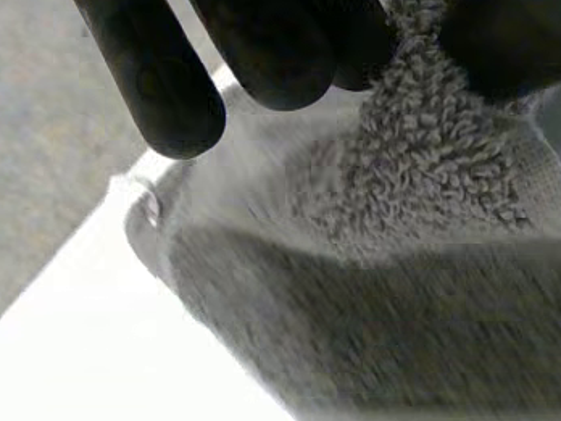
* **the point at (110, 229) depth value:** 50.2 cm
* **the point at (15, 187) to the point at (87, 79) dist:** 10.4 cm
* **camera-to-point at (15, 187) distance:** 53.9 cm
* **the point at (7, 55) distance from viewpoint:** 51.1 cm
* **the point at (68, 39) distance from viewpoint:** 52.3 cm
